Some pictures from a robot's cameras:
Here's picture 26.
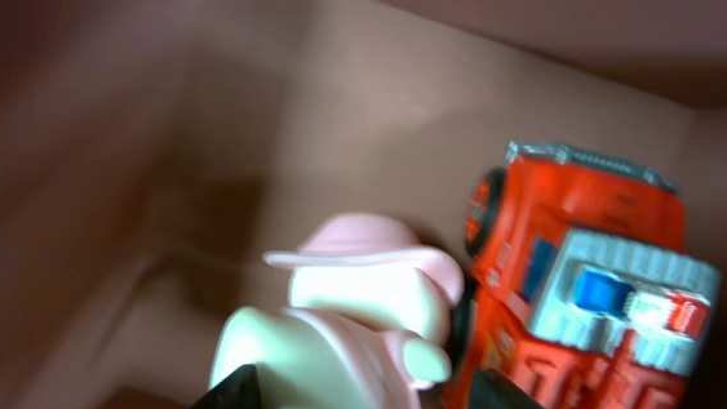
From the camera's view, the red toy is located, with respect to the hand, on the right.
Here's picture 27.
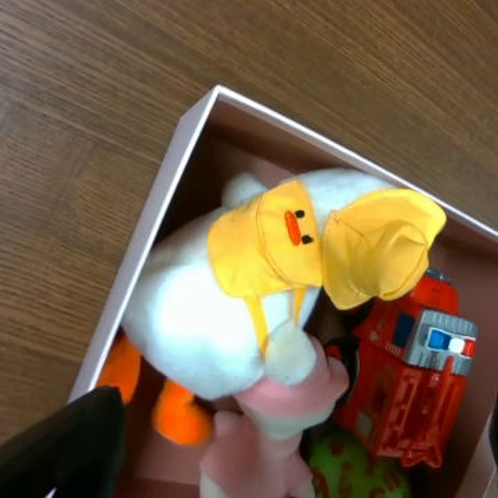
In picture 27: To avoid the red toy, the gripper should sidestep left.
